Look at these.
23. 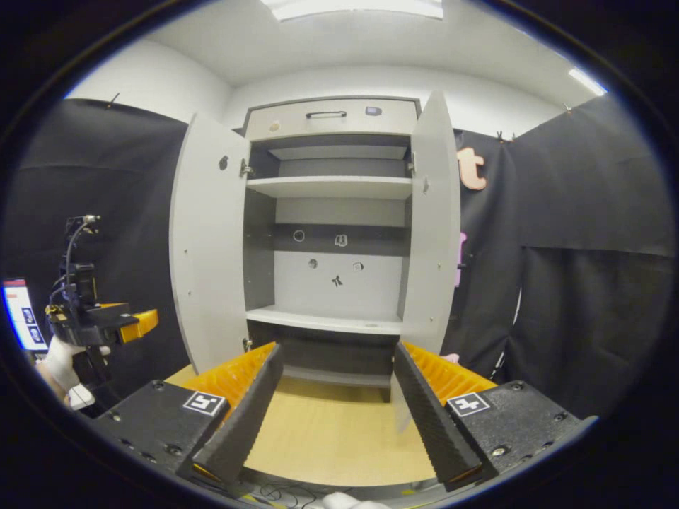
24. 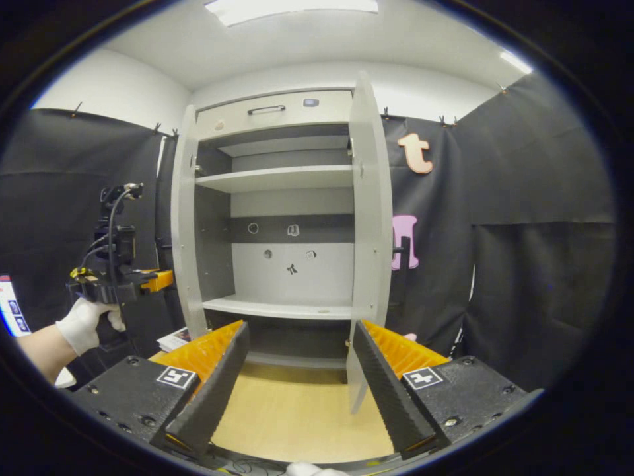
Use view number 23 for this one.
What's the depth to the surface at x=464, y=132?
About 40.4 inches.
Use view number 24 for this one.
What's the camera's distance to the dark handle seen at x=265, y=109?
About 21.2 inches.
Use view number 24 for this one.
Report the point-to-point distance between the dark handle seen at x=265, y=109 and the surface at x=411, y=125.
About 38.2 inches.
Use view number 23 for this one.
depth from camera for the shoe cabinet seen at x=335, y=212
About 35.9 inches.
